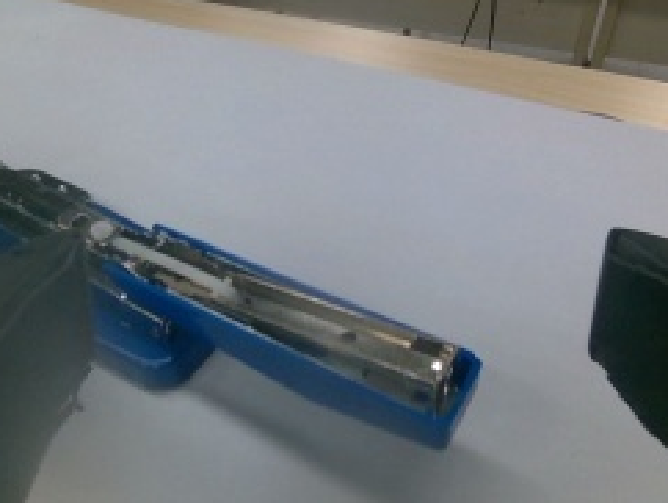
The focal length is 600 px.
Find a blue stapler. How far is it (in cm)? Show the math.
Location: (189, 302)
Edges: (157, 389), (217, 249)
Span in the image = √((217 - 157)² + (389 - 249)²) = 152 px
True span ≈ 4.7 cm
Distance = focal length × true span / span in the image = 600 × 4.7 / 152 = 18.6 cm
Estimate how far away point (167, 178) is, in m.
0.280
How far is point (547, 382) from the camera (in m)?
0.183
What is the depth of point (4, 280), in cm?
7.6
